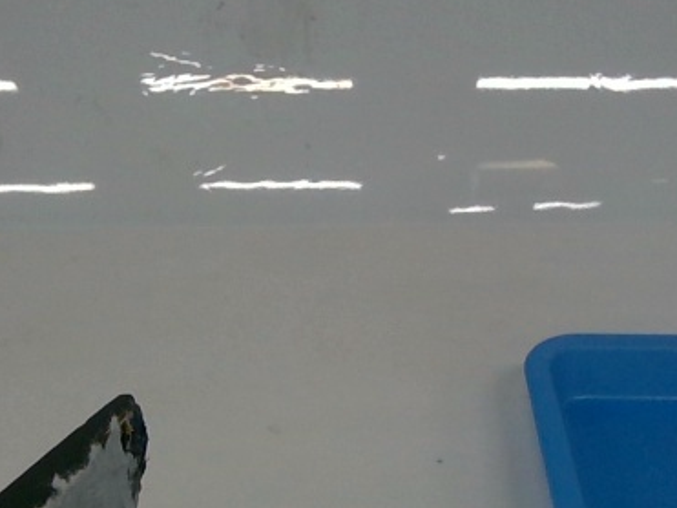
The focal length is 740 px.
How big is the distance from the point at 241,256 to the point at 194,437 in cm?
20.1

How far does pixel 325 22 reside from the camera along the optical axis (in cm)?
61.3

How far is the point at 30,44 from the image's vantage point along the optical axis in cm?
63.3

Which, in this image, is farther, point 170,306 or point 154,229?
point 154,229

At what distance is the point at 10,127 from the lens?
645 millimetres

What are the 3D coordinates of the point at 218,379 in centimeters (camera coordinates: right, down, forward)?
(-7.2, 7.6, 45.4)

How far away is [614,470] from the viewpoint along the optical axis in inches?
14.30

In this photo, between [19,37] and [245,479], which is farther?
[19,37]

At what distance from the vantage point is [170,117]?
0.64 metres

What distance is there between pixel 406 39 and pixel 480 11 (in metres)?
0.07

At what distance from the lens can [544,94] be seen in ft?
2.01

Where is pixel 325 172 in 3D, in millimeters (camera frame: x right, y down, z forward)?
(-10, -69, 636)

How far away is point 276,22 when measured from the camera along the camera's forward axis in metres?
0.62

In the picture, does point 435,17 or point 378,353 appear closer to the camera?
point 378,353

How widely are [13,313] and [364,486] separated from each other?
11.57 inches

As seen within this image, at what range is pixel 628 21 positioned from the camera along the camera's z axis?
0.60 meters

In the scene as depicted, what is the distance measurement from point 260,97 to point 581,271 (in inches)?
11.75

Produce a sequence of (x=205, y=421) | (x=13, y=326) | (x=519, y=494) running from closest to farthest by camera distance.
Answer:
1. (x=519, y=494)
2. (x=205, y=421)
3. (x=13, y=326)

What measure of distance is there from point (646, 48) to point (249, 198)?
359 mm

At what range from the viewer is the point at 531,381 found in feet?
1.26

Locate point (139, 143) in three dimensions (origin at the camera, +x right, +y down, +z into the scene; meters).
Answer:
(-0.168, -0.094, 0.640)

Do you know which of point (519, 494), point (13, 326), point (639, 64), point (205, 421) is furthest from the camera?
point (639, 64)

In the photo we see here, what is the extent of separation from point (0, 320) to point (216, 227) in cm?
18.2
